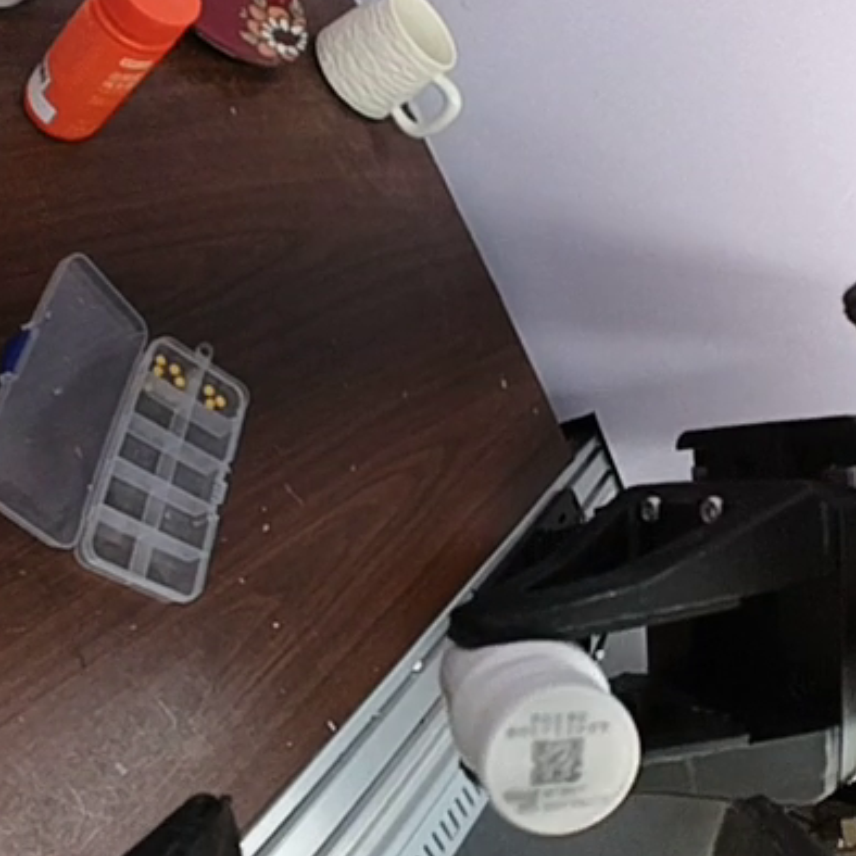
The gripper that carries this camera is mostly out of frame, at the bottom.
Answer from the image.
end effector lateral offset to the orange bottle (centimetres; positive means right) ... -15.9
jaw tip to the white bottle cap distance (centimetres) ... 2.0
